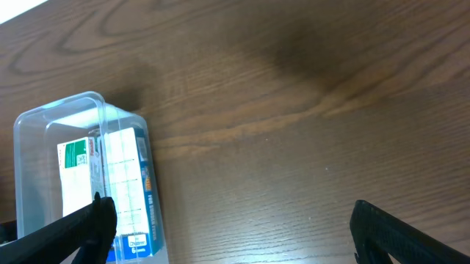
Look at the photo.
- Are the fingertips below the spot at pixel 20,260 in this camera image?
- no
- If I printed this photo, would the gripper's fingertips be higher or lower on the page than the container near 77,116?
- lower
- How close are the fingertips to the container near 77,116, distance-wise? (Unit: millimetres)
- 277 mm
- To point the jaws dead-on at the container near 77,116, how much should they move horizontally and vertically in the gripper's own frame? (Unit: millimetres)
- left by 192 mm, then down by 33 mm
